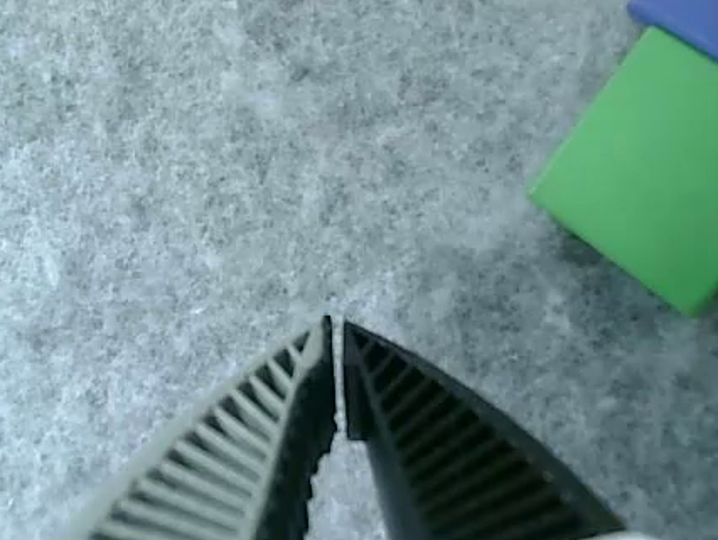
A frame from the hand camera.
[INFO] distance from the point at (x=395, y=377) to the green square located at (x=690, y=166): 6 cm
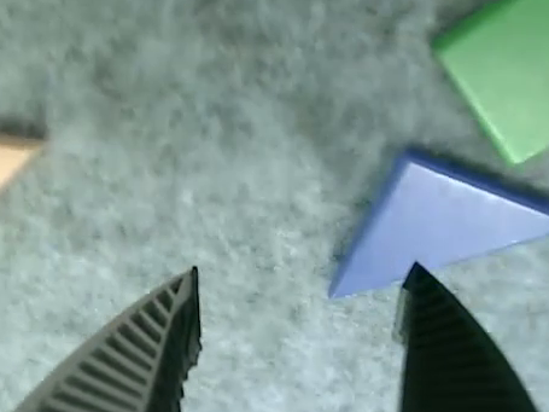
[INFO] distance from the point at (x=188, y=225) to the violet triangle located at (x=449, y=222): 8 cm
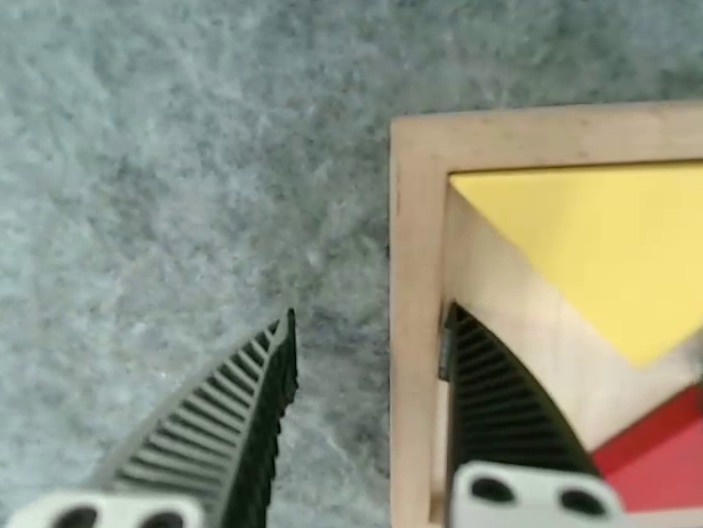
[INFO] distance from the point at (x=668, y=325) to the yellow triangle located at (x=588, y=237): 3 cm
